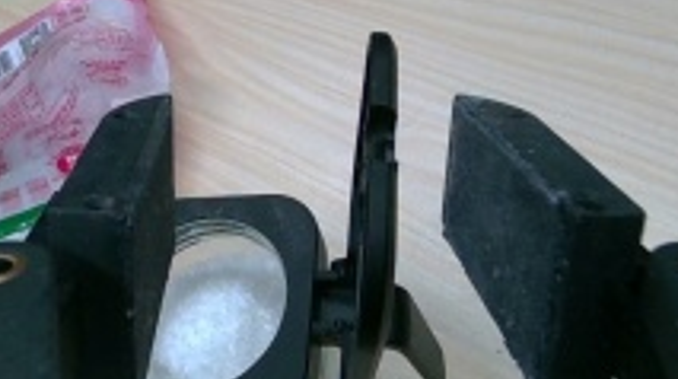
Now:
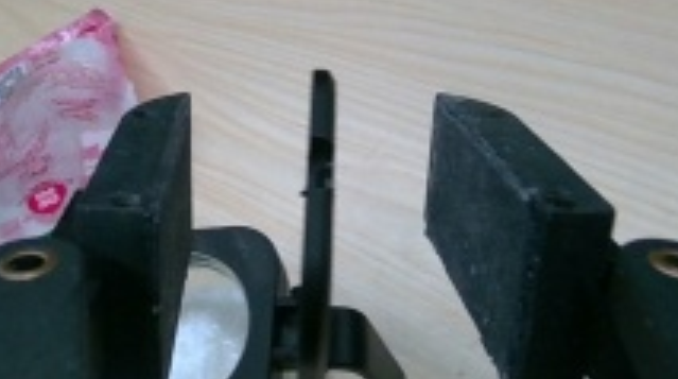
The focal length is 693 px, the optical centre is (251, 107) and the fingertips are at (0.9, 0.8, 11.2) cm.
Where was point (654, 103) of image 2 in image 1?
out of view
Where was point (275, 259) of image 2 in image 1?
[314, 230]
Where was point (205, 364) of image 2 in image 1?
[238, 335]
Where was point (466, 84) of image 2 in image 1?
[509, 53]
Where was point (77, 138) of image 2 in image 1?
[106, 102]
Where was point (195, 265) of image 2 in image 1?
[228, 234]
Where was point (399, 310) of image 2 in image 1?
[436, 285]
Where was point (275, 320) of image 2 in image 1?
[314, 293]
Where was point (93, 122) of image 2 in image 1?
[121, 86]
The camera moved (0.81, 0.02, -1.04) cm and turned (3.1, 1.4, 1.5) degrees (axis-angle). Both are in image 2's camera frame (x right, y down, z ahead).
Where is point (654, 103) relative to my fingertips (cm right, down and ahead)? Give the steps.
Match in image 1: out of view, so can't triangulate
Depth ≈ 31.4 cm
Right of the camera = (x - centre x) * depth / focal length = (654 - 251) * 31.4 / 693 = 18.3 cm
Down from the camera = (y - centre y) * depth / focal length = (103 - 107) * 31.4 / 693 = -0.2 cm
Offset = (right, down, depth) - fingertips = (18.3, -0.2, 31.4) - (0.9, 0.8, 11.2) = (17.4, -1.0, 20.2) cm
Between the fingers? no
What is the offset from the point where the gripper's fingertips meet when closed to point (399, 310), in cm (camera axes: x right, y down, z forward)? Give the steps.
Match in image 1: (436, 285)
Lens distortion: small
Without the rotation = (436, 285) rotated by (-3.1, -1.4, -1.5) degrees = (426, 320)
Parallax in x = 426 - 399 = 27 px
Pixels from centre = 426 - 251 = 175 px
Depth = (focal length * move right - pixels from centre * move ahead) / parallax = (693 * 0.81 - 175 * (-1.04)) / 27 = (561.33 - (-182)) / 27 = 743.33 / 27 = 27.5 cm
Right of the camera = (x - centre x) * depth / focal length = (399 - 251) * 27.5 / 693 = 5.9 cm
Down from the camera = (y - centre y) * depth / focal length = (310 - 107) * 27.5 / 693 = 8.1 cm
Offset = (right, down, depth) - fingertips = (5.9, 8.1, 27.5) - (0.9, 0.8, 11.2) = (5.0, 7.3, 16.3) cm
Between the fingers? no
